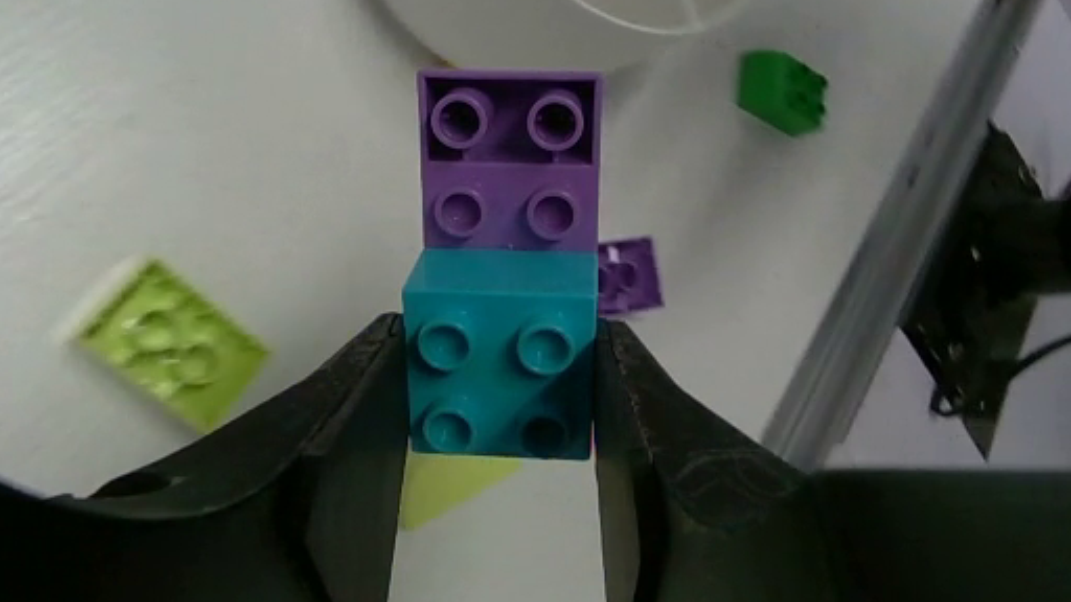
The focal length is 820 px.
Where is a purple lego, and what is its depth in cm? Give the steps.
Pixel: (509, 139)
Opposite edges: (509, 72), (509, 247)
Size in pixels = 247 - 72 = 175 px
Actual size ~ 3.1 cm
Distance from the camera = focal length * actual size / size in pixels = 820 * 3.1 / 175 = 14.5 cm
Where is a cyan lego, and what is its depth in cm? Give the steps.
Pixel: (498, 322)
Opposite edges: (493, 455), (503, 250)
Size in pixels = sqrt((503 - 493)**2 + (455 - 250)**2) = 205 px
Actual size ~ 3.5 cm
Distance from the camera = focal length * actual size / size in pixels = 820 * 3.5 / 205 = 14.0 cm
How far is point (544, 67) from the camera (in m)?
0.294
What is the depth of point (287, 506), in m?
0.073
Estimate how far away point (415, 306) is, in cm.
13.1
